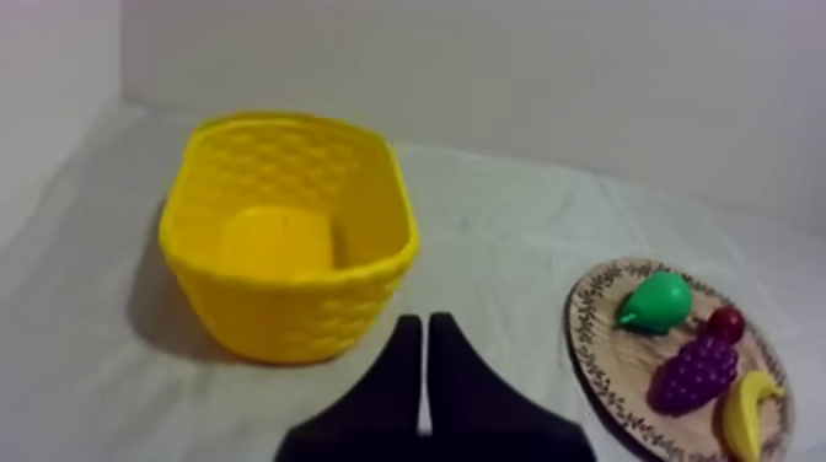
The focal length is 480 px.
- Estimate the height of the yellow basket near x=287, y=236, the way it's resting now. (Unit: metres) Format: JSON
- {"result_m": 0.116}
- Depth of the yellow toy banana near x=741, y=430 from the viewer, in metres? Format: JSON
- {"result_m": 0.345}
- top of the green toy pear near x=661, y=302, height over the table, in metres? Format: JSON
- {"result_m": 0.062}
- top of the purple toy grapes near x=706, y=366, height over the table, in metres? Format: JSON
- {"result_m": 0.058}
